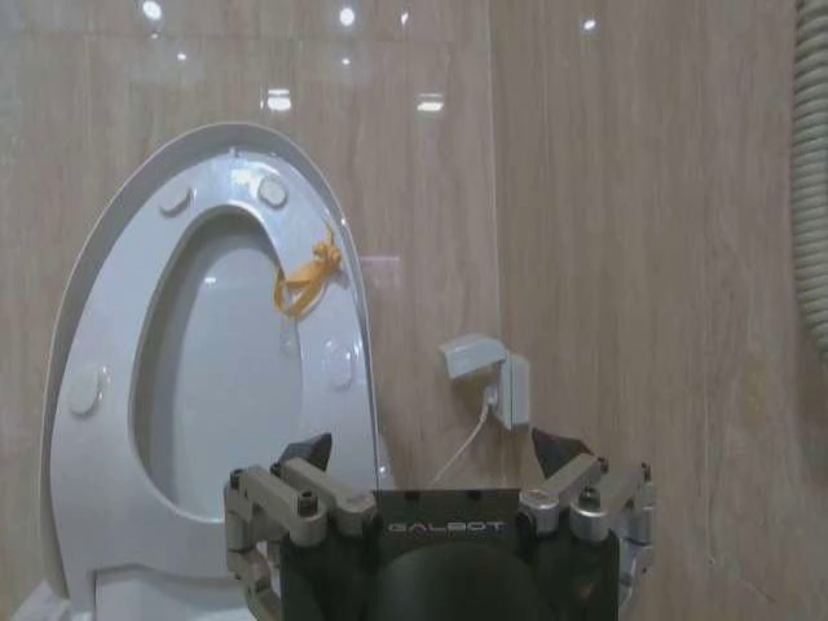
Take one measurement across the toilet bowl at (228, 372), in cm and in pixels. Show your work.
True size ≈ 38.8 cm
Edges: (48, 372), (370, 372)
Size in the image = 370 − 48 = 322 px
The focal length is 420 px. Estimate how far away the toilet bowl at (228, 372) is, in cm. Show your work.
Distance = focal length × true size ÷ size in the image = 420 × 38.8 ÷ 322 = 50.6 cm
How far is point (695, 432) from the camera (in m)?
0.364
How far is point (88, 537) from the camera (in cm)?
44.6
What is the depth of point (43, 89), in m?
0.749
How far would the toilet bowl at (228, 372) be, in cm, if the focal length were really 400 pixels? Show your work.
Distance = focal length × true size ÷ size in the image = 400 × 38.8 ÷ 322 = 48.2 cm
